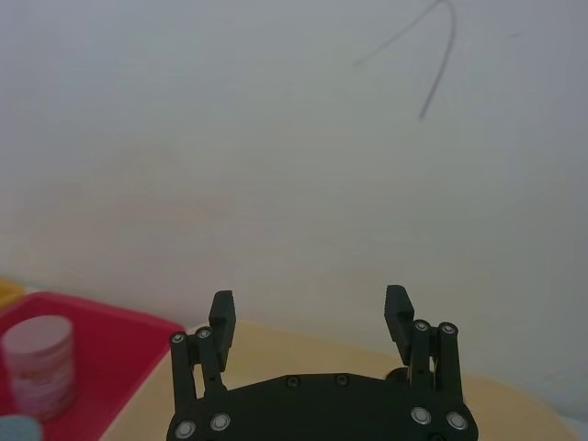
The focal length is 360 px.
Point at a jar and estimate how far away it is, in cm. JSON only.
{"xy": [37, 378], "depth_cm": 30.0}
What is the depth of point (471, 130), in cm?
34.5
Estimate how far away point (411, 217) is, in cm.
39.0
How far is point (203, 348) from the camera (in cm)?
14.2
